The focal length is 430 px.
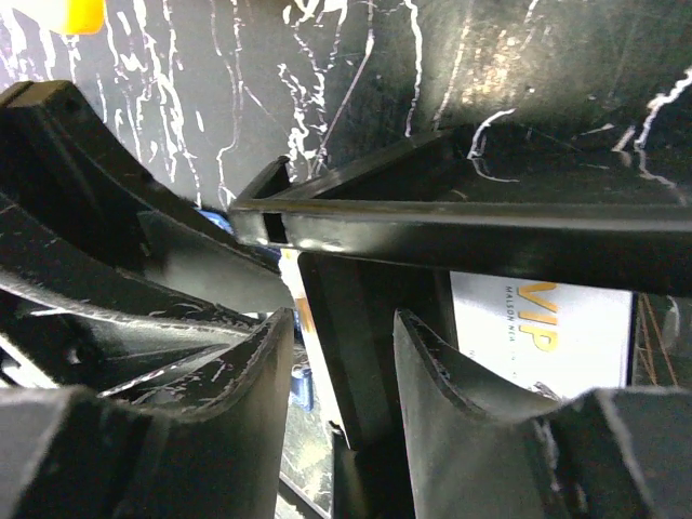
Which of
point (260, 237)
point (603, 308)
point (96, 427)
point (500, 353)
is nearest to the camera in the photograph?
point (96, 427)

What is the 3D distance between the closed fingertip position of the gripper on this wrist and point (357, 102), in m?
0.080

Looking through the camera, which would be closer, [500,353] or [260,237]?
[260,237]

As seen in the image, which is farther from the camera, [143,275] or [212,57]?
[212,57]

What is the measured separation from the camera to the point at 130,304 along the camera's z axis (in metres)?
0.124

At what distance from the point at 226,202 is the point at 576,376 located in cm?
19.0

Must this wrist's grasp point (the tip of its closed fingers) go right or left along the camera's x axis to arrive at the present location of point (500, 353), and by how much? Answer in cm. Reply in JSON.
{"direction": "right", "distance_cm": 5.9}

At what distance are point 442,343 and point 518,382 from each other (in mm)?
73

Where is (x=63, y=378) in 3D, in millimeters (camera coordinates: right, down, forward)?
(-89, 35, 129)

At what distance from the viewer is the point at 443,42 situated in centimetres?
12.9

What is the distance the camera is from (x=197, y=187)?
0.252 metres

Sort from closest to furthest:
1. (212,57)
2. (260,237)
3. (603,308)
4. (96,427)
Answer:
1. (96,427)
2. (260,237)
3. (603,308)
4. (212,57)

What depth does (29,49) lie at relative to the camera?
1.025 feet

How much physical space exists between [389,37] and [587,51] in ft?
0.198

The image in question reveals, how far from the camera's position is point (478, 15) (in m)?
0.119

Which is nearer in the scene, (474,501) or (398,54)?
(474,501)

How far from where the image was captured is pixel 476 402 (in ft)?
0.226

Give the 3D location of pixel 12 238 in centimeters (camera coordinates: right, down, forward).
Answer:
(-8.4, -0.6, 10.4)

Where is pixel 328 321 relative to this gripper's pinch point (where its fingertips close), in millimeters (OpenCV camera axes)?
(-5, -2, -18)

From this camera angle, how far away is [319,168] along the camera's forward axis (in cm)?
18.3

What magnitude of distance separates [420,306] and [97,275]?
104 mm

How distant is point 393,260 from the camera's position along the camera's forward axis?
73 millimetres

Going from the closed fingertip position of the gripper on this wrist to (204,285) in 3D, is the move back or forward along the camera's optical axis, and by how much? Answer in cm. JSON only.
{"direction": "forward", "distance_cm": 3.0}

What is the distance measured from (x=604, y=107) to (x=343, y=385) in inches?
4.39

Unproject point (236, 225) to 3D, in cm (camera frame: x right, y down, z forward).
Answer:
(-2.6, -0.9, 9.5)

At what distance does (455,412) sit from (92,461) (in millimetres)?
47

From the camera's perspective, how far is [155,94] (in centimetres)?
23.6
